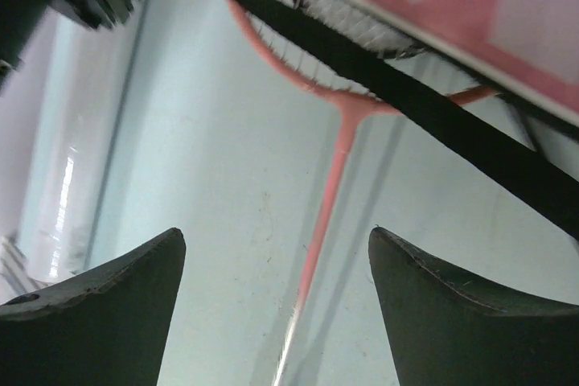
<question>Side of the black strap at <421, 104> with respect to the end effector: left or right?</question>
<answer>right</answer>
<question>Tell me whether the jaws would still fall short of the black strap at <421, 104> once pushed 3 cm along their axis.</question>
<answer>yes</answer>
